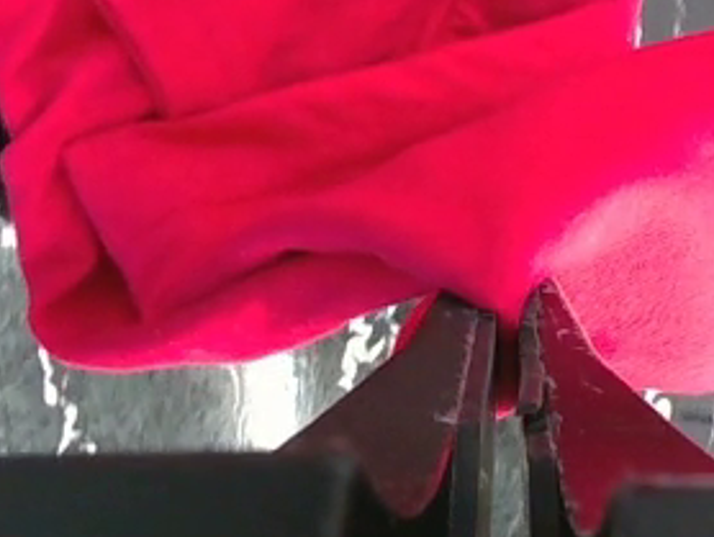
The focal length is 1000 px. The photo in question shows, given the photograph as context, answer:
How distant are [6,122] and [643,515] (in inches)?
7.74

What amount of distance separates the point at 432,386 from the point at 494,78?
6.53 inches

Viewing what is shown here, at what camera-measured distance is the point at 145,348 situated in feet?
0.688

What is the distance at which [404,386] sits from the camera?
9.6 cm

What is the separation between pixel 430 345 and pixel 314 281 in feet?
0.235

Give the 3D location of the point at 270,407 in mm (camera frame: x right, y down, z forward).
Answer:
(-24, 40, 306)

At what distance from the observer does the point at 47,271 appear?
8.74 inches

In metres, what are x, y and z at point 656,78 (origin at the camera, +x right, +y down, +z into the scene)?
(0.051, -0.032, 0.163)

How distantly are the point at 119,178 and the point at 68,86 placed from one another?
0.021 meters

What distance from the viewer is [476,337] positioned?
0.360ft

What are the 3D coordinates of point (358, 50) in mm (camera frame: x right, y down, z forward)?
(0, -52, 238)

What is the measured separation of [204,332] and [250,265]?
1.9 centimetres

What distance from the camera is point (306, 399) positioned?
1.031 feet

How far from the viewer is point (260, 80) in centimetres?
22.7

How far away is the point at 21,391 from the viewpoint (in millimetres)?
250

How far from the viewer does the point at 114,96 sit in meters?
0.213

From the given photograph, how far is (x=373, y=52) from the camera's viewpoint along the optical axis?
0.242m

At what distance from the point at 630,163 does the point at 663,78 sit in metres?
0.026
